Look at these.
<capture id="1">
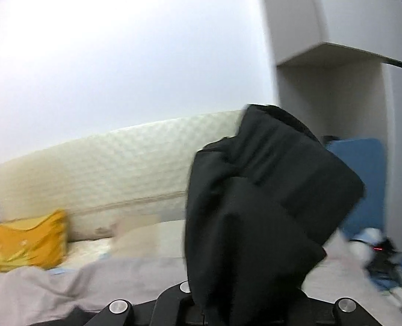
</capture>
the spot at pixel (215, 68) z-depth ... 115 centimeters
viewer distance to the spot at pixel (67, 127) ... 109 centimeters
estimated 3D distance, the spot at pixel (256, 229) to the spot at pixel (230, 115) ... 108 centimeters
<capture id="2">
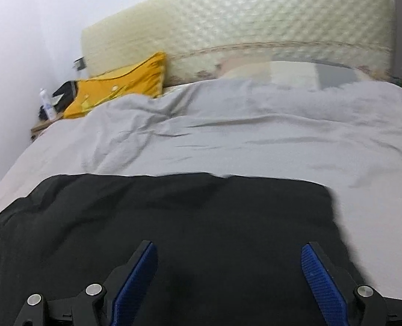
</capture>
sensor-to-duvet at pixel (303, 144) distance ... 47 centimeters
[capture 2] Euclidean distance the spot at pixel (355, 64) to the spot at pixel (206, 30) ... 74 centimeters
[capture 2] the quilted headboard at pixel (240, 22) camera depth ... 93 centimeters
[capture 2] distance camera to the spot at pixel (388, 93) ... 52 centimeters
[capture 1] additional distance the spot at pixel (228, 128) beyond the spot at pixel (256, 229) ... 104 centimeters
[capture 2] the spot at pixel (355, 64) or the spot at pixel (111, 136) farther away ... The spot at pixel (355, 64)
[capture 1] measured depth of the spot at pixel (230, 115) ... 110 centimeters
